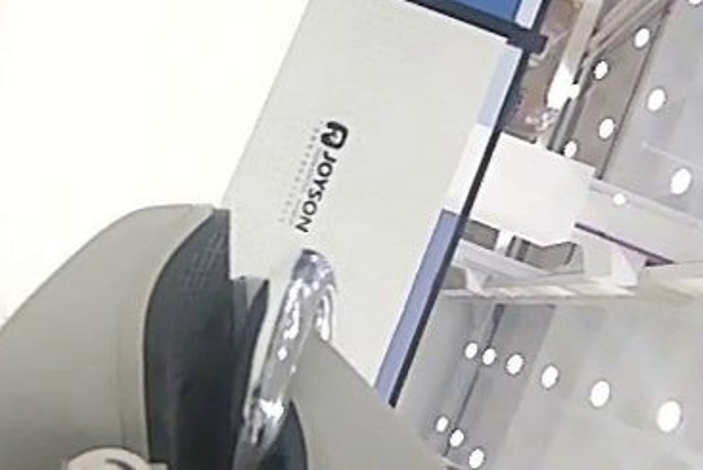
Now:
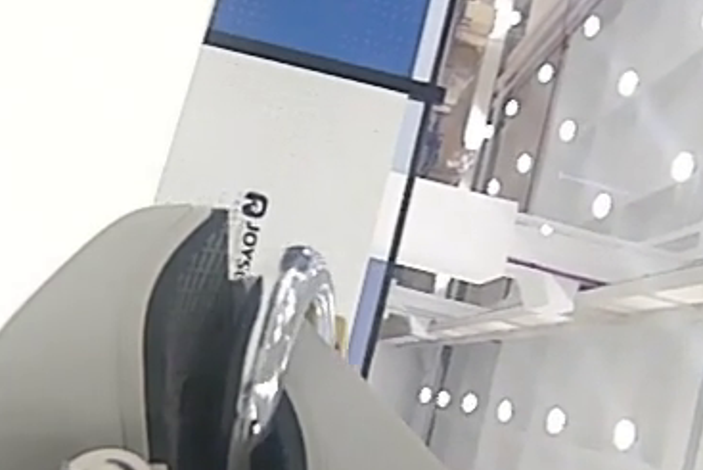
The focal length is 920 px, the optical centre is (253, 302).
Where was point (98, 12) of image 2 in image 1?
out of view
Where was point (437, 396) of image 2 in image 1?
[483, 353]
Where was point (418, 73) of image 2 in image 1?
[521, 19]
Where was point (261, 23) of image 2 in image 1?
out of view
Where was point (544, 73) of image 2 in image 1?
[641, 38]
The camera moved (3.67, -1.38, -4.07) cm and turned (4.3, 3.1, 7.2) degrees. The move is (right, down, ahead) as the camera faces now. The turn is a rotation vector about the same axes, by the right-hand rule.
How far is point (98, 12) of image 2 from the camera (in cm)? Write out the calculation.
In image 1: out of view, so can't triangulate
Depth ~ 43.5 cm
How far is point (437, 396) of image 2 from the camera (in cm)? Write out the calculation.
In image 1: (483, 353)
Lens distortion: small
Corrected for the turn = (483, 353) rotated by (-4.3, -3.1, -7.2) degrees = (441, 395)
Disparity in x = 441 - 437 = 4 px, too small to triangulate
Depth ~ 937.8 cm
